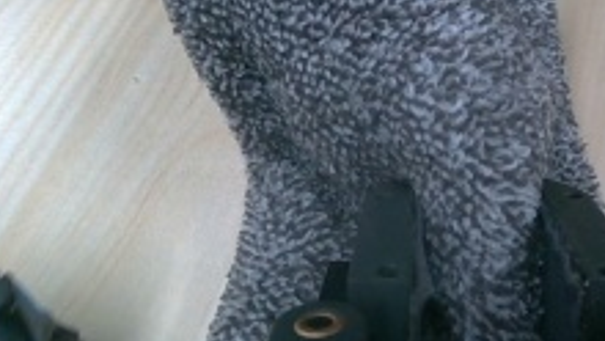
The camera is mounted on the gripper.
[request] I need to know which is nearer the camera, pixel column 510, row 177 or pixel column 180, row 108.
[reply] Pixel column 510, row 177
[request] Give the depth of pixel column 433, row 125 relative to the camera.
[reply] 87 mm
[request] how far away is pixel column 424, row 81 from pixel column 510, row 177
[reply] 19 mm
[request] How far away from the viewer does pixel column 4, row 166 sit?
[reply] 179 mm
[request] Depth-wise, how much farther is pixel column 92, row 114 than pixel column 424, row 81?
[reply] 95 mm
